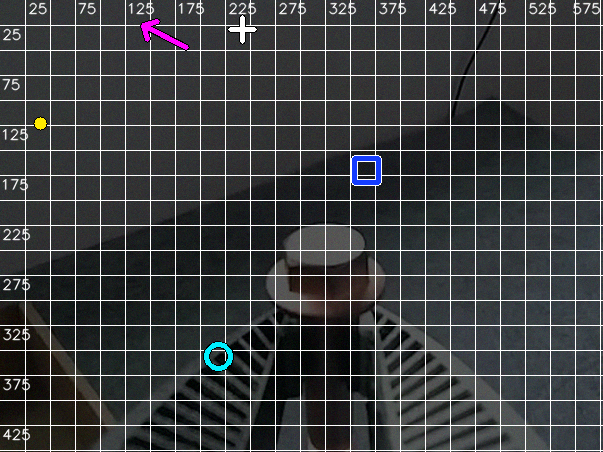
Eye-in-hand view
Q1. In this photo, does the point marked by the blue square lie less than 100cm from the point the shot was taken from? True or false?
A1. True.

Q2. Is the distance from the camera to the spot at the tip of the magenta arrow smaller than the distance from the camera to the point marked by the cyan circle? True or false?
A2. False.

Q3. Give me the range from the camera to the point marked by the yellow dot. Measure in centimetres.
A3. 41.0cm from the camera.

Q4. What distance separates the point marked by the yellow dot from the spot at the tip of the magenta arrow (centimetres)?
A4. Straight line: 9.3cm.

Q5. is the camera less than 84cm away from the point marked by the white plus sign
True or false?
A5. True.

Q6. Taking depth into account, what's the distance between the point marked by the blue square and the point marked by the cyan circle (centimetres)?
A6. Looks like 45.4cm.

